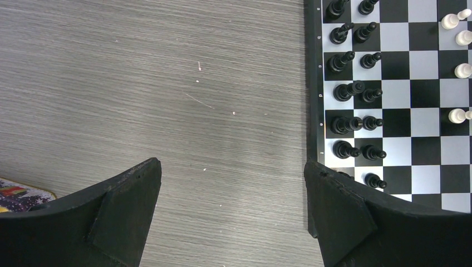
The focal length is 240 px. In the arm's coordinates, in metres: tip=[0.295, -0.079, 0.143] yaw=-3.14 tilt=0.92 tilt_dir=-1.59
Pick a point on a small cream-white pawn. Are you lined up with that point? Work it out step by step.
Small cream-white pawn: at (450, 22)
Spot straight below the gripper: (230, 155)
Gap right in the picture ≈ 0.234 m
Gap up in the picture ≈ 0.145 m
Picture right, in the arm's axes = (cos(yaw), sin(yaw)) = (cos(-3.14), sin(-3.14)) = (-1.000, -0.002)
Picture up, in the arm's axes = (-sin(yaw), cos(yaw)) = (0.002, -1.000)
Move = gap right × picture right + gap up × picture up = 0.234 × (-1.000, -0.002) + 0.145 × (0.002, -1.000) = (-0.234, -0.145) m
Goal = tip + move = (0.295, -0.079) + (-0.234, -0.145) = (0.061, -0.224) m
Distance to move = √((-0.234)² + (-0.145)²) = 0.275 m
Lined up (within 0.02 m)? 0.275 ≥ 0.02, so no
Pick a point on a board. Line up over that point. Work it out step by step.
Board: at (423, 169)
Spot straight below the gripper: (230, 155)
Gap right in the picture ≈ 0.211 m
Gap up in the picture ≈ -0.014 m
Picture right, in the arm's axes = (cos(yaw), sin(yaw)) = (cos(-3.14), sin(-3.14)) = (-1.000, -0.002)
Picture up, in the arm's axes = (-sin(yaw), cos(yaw)) = (0.002, -1.000)
Move = gap right × picture right + gap up × picture up = 0.211 × (-1.000, -0.002) + (-0.014) × (0.002, -1.000) = (-0.211, 0.014) m
Goal = tip + move = (0.295, -0.079) + (-0.211, 0.014) = (0.084, -0.065) m
Distance to move = √((-0.211)² + 0.014²) = 0.211 m
Lined up to begin with (within 0.02 m)? 0.211 ≥ 0.02, so no
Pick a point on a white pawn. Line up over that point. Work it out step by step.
White pawn: at (462, 72)
Spot straight below the gripper: (230, 155)
Gap right in the picture ≈ 0.249 m
Gap up in the picture ≈ 0.092 m
Picture right, in the arm's axes = (cos(yaw), sin(yaw)) = (cos(-3.14), sin(-3.14)) = (-1.000, -0.002)
Picture up, in the arm's axes = (-sin(yaw), cos(yaw)) = (0.002, -1.000)
Move = gap right × picture right + gap up × picture up = 0.249 × (-1.000, -0.002) + 0.092 × (0.002, -1.000) = (-0.249, -0.092) m
Goal = tip + move = (0.295, -0.079) + (-0.249, -0.092) = (0.046, -0.171) m
Distance to move = √((-0.249)² + (-0.092)²) = 0.265 m
Lined up to begin with (within 0.02 m)? 0.265 ≥ 0.02, so no
